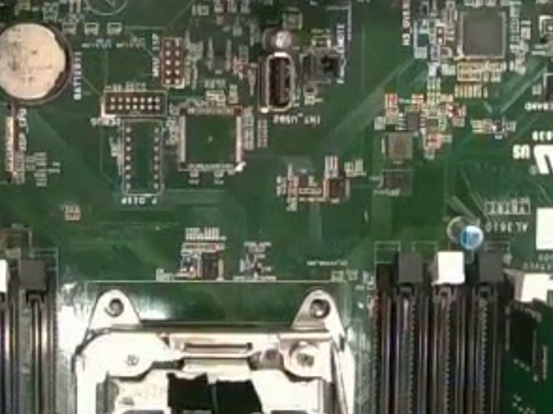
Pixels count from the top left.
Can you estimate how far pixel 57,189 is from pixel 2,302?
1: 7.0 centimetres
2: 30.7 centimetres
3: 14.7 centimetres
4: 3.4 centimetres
4: 3.4 centimetres
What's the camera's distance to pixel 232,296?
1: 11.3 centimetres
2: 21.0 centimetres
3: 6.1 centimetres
2: 21.0 centimetres
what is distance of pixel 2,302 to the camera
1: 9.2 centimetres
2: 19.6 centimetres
2: 19.6 centimetres
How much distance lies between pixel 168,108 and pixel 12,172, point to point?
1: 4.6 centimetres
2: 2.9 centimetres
1: 4.6 centimetres
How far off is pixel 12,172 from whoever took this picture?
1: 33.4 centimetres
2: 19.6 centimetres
2: 19.6 centimetres
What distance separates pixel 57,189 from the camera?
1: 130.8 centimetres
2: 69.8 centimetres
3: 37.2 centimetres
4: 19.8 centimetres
4: 19.8 centimetres
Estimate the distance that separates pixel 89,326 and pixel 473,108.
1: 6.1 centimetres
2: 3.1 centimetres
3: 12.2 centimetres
3: 12.2 centimetres
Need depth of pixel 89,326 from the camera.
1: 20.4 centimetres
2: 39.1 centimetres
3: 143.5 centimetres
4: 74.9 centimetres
1: 20.4 centimetres
